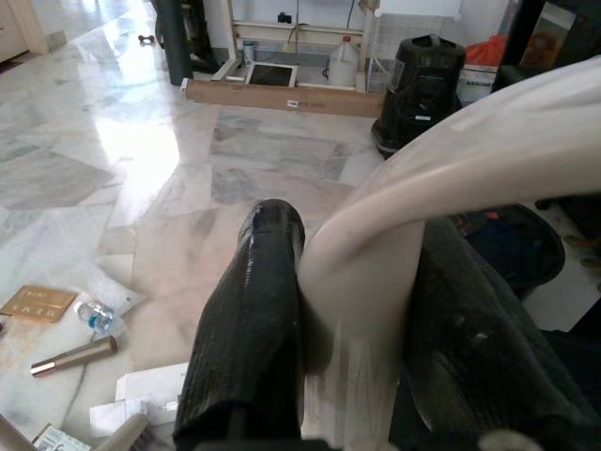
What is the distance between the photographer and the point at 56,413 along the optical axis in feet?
2.401

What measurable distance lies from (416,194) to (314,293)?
0.109 ft

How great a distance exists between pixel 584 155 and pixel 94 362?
0.945 meters

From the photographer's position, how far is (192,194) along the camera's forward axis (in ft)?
4.122

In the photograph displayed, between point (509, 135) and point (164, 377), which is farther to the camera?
point (164, 377)

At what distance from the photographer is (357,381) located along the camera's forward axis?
7.5 cm

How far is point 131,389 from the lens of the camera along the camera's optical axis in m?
0.749

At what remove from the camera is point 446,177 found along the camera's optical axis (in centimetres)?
7.9

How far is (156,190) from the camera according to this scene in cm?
126.7

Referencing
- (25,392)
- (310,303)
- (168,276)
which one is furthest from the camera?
(168,276)

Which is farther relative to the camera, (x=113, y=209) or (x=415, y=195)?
(x=113, y=209)

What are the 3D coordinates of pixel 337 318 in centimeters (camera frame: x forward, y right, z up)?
(6.5, 0.6, -1.7)

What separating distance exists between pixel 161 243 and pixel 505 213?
0.878 m

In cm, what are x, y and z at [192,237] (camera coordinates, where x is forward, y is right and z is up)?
(110.4, -31.0, -4.8)

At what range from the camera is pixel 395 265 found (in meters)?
0.060

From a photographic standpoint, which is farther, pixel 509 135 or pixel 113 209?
pixel 113 209

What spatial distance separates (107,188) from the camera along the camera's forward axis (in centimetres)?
126.3

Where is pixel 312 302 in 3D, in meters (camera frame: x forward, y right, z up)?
(0.066, 0.002, -0.014)

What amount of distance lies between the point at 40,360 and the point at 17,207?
595 mm

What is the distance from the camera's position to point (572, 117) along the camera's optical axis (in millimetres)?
65

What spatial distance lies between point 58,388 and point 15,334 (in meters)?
0.193

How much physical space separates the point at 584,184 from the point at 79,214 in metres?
1.313

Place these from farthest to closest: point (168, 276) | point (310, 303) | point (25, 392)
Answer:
point (168, 276) → point (25, 392) → point (310, 303)
